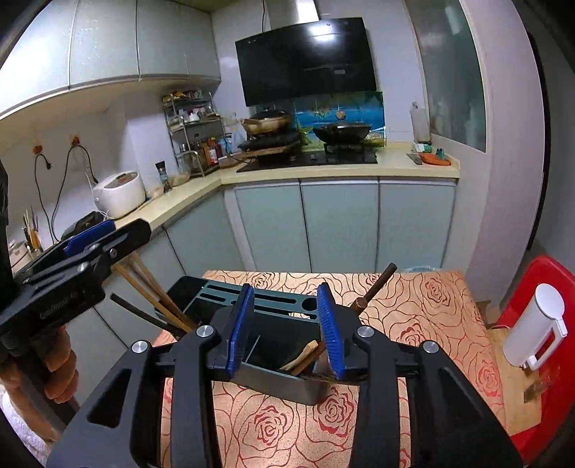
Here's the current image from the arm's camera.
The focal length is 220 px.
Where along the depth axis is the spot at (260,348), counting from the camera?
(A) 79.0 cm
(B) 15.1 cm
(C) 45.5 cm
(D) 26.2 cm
D
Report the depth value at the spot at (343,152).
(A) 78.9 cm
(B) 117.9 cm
B
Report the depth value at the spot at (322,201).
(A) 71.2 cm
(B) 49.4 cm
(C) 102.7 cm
C
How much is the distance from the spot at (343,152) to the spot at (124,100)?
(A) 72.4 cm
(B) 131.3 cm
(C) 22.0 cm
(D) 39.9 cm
B
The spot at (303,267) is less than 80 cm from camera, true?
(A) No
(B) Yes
A
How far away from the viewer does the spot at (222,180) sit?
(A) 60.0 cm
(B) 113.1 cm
B
